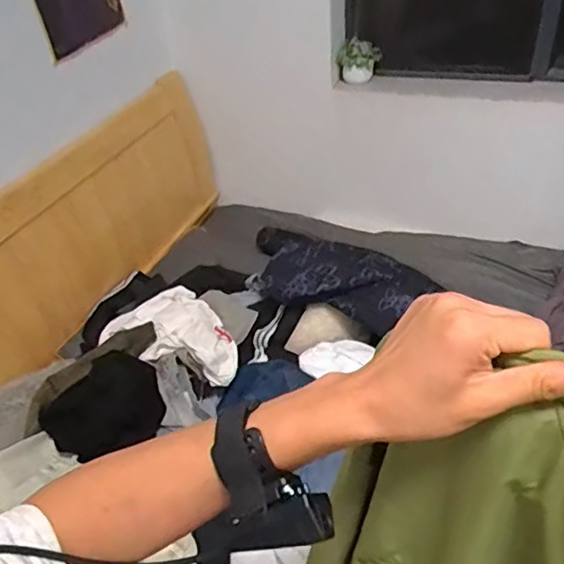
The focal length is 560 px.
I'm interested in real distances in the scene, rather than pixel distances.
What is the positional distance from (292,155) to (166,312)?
77.5cm

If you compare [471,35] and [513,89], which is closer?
[513,89]

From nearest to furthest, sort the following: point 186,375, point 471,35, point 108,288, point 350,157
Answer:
point 186,375 → point 108,288 → point 350,157 → point 471,35

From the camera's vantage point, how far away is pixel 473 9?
2.12m

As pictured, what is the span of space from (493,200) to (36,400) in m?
1.58

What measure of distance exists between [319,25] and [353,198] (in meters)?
0.60

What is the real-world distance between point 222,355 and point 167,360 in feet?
0.50

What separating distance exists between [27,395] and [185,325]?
1.300 feet

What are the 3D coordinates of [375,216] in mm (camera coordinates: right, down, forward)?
(344, -241, 2070)

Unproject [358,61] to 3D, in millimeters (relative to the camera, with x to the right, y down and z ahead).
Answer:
(241, -699, 1789)

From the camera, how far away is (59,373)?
1.34 m

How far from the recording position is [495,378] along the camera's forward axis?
1.047 feet

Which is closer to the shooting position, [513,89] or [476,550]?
[476,550]

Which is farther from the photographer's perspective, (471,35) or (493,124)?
(471,35)

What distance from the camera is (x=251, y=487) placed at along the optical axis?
0.36 m

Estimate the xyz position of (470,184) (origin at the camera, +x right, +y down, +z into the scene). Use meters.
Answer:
(0.660, -0.341, 1.980)

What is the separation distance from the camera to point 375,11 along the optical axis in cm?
192.6

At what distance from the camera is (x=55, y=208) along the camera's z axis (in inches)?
58.81

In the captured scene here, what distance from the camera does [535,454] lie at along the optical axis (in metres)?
0.34

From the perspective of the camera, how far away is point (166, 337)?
1.39 metres

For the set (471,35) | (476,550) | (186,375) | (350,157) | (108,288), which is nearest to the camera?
(476,550)

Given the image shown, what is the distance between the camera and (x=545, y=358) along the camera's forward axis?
31.9 cm

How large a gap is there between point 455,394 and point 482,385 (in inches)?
0.63
